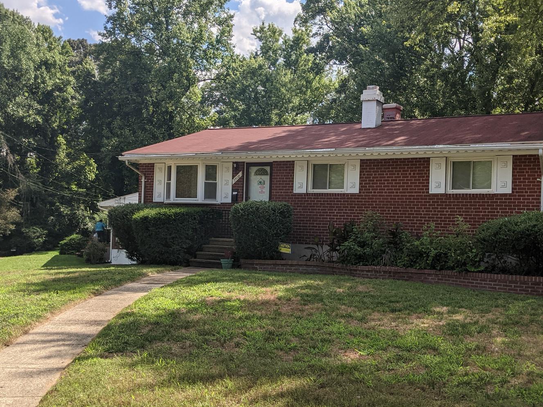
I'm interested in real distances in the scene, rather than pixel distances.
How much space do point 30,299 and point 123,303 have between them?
1535 mm

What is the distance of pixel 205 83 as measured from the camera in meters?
41.8

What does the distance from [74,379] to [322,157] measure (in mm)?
11898

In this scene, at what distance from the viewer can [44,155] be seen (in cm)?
4270

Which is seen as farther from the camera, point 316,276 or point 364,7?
point 364,7

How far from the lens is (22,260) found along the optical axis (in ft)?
99.0

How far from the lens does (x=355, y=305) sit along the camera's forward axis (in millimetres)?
9555

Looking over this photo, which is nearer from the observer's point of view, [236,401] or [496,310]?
[236,401]

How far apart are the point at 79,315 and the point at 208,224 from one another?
29.6 feet

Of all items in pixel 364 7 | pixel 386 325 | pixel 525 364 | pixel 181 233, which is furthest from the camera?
pixel 364 7

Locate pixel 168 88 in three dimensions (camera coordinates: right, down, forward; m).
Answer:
(-6.52, -7.31, 37.50)

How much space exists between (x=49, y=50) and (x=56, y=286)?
35.5 meters

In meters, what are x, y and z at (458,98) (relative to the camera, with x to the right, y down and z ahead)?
(8.54, -4.81, 25.97)

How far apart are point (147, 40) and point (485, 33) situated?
23.5 meters

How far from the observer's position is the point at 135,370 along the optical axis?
19.9 ft

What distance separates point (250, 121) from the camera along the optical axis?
38.9m

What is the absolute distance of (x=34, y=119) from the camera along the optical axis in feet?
132

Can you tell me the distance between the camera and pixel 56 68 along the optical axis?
1659 inches

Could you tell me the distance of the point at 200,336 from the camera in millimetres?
7471

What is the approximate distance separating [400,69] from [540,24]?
10.3 metres

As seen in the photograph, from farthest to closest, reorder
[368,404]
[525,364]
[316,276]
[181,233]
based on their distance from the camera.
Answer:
[181,233] > [316,276] > [525,364] > [368,404]

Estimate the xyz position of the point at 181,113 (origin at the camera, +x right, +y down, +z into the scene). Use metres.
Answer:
(-5.76, -5.84, 38.09)

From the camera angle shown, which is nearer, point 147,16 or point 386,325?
point 386,325
